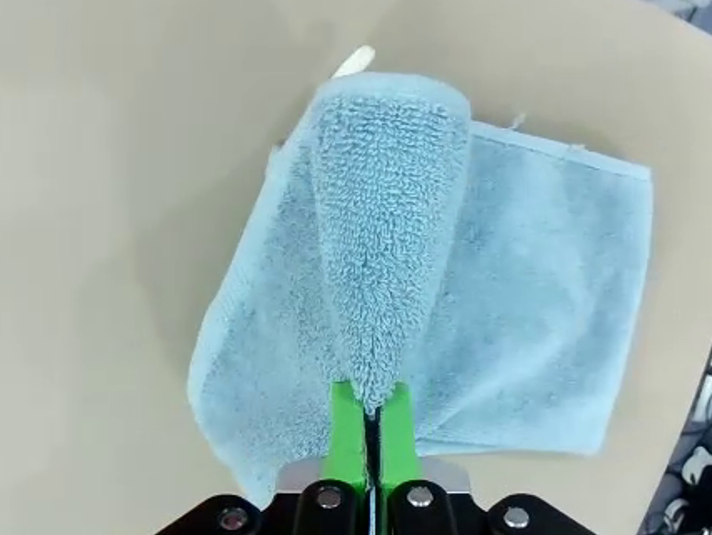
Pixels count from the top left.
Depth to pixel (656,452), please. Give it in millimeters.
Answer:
approx. 371 millimeters
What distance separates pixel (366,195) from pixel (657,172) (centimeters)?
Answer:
approx. 26.6 centimeters
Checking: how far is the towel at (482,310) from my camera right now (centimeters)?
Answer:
approx. 30.8 centimeters
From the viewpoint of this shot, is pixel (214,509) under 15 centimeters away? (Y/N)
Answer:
Y
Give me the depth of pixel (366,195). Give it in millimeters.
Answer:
approx. 142 millimeters
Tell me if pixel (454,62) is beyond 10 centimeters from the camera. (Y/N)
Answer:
Y
